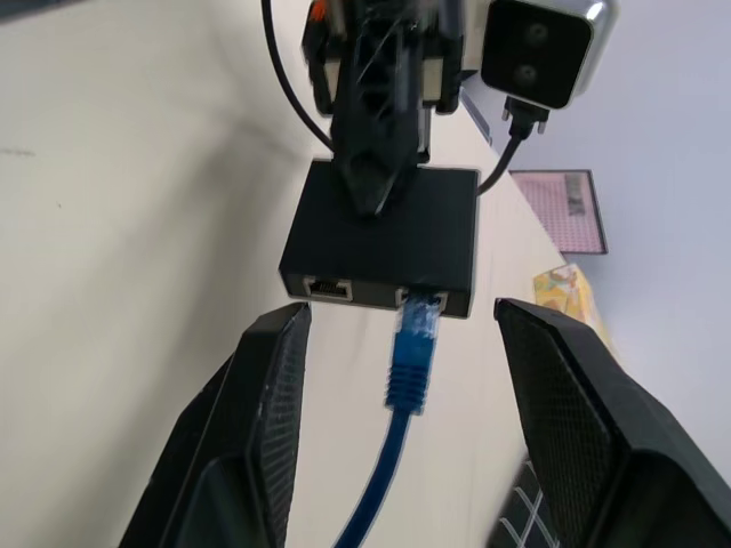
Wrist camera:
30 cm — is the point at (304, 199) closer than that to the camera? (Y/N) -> Y
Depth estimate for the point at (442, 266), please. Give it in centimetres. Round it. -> 13 cm
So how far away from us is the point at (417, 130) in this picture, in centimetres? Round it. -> 14 cm
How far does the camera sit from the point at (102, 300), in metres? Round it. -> 0.18 m
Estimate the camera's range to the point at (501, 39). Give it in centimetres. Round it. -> 17 cm
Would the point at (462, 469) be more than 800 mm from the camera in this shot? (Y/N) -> N
